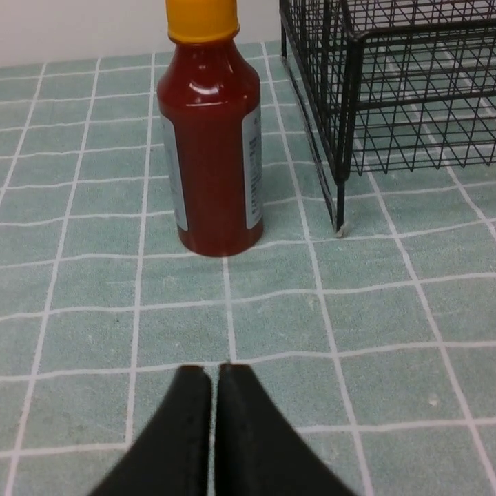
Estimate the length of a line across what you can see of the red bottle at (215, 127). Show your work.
Real size: about 5.0 cm
Edge pixels: (163, 129), (260, 127)
Apparent size = sqrt((260 - 163)^2 + (129 - 127)^2) = 97 px
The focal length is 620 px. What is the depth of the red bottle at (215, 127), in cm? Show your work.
Depth = focal length * real size / apparent size = 620 * 5.0 / 97 = 32.0 cm
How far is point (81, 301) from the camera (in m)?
0.346
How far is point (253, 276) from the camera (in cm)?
34.8
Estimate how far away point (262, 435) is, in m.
0.088
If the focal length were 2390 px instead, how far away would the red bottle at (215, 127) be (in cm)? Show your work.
Depth = focal length * real size / apparent size = 2390 * 5.0 / 97 = 123.2 cm
